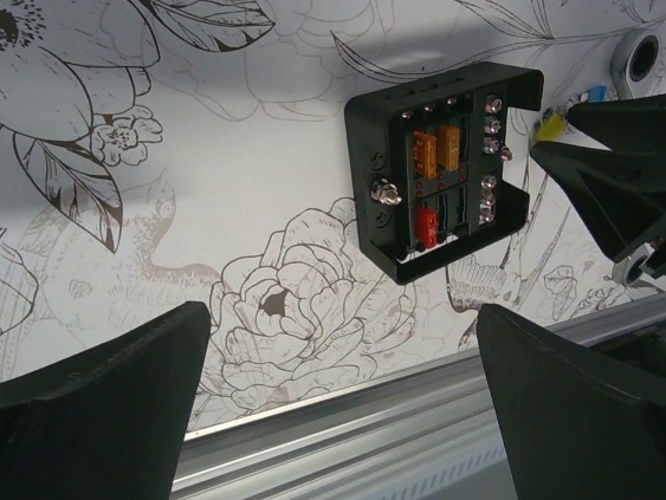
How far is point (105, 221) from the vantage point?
17.7 centimetres

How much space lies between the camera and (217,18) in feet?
0.540

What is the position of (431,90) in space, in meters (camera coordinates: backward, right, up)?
(-0.196, 0.042, 0.068)

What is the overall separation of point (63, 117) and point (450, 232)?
6.92 inches

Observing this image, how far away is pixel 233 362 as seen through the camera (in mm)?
237

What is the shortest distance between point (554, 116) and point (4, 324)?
292mm

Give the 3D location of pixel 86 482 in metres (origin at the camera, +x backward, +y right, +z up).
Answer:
(-0.083, -0.044, -0.042)

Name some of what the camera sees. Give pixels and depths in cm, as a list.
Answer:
- fuse box (368, 136): 19.2 cm

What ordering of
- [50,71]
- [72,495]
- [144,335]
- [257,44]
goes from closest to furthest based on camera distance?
[72,495] → [144,335] → [50,71] → [257,44]

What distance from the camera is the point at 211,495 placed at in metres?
0.273

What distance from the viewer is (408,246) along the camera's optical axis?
0.228 m

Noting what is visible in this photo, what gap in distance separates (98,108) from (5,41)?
0.097 ft

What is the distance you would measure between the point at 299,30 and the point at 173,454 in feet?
0.504

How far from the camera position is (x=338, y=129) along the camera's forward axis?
207 millimetres

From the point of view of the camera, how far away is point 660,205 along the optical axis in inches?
7.99

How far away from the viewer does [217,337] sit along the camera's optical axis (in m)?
0.226

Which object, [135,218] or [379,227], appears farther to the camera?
[379,227]

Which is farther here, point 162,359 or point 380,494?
point 380,494
